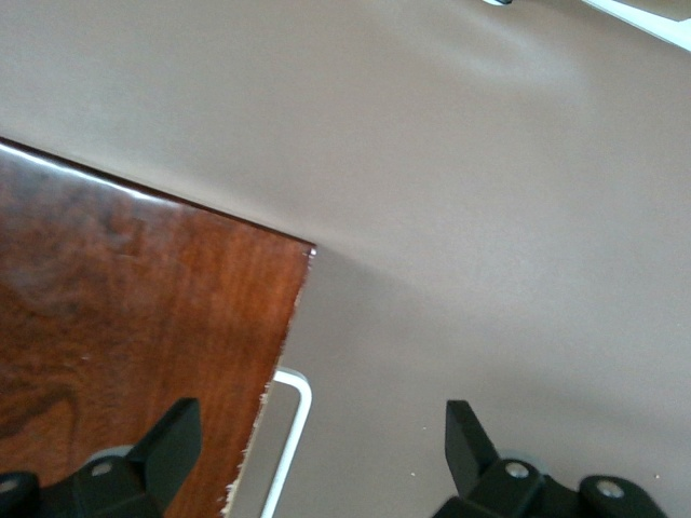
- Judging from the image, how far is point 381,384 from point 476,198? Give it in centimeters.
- I get 23.2 cm.
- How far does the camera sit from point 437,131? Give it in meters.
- 0.449 m or so.
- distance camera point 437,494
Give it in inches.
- Approximately 19.2 in.
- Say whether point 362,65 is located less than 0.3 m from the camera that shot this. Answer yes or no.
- No
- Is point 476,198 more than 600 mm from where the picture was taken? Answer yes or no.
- No
